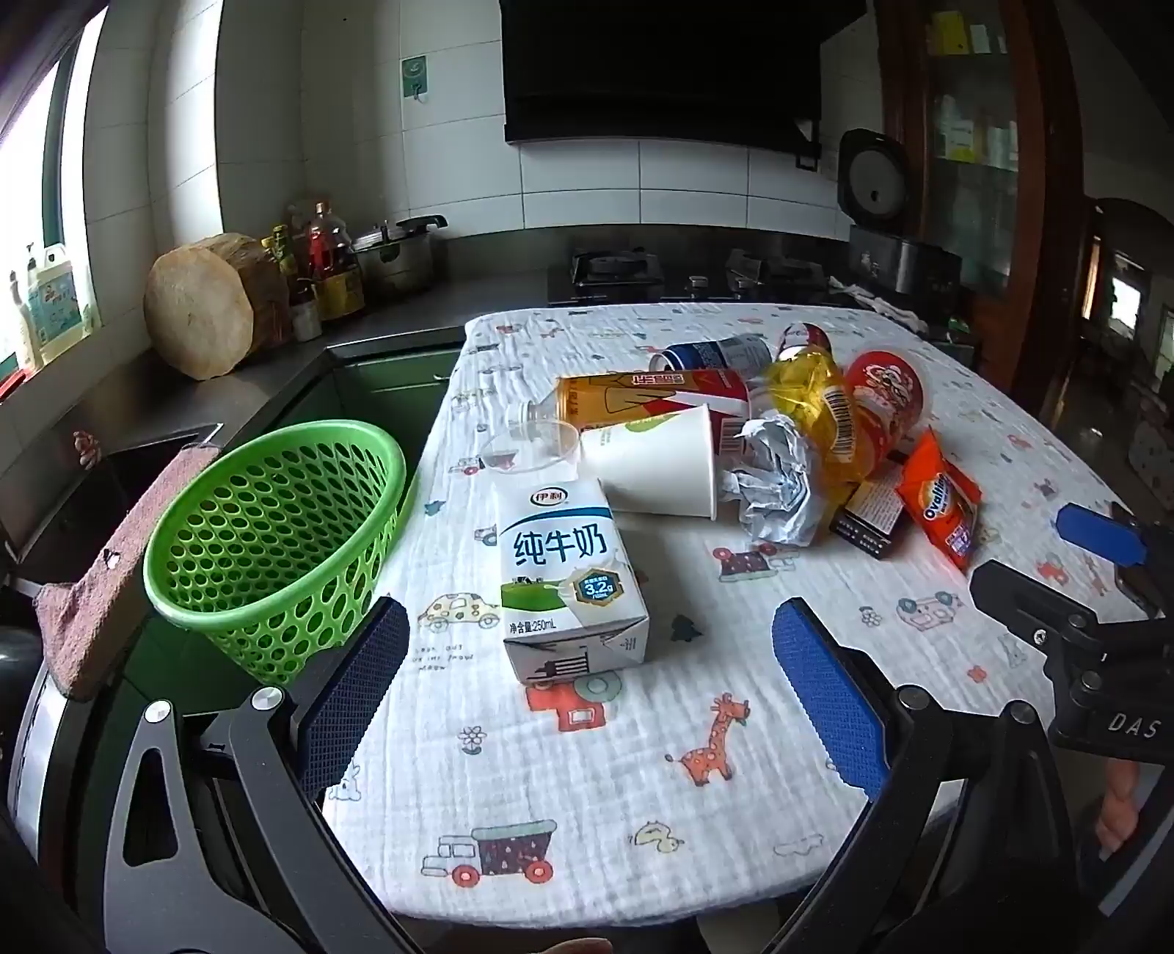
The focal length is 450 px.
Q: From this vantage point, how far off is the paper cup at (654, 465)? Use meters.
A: I'd say 0.263 m.
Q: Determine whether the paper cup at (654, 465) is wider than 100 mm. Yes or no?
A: No
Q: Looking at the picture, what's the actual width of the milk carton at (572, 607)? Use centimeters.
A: Maybe 6.0 cm.
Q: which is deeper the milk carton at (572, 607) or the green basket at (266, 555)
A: The green basket lies farther out.
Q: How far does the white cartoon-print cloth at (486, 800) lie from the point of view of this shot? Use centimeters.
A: 15.1 cm, roughly.
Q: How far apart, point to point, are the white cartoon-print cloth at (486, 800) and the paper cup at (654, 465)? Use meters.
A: It's about 0.198 m.
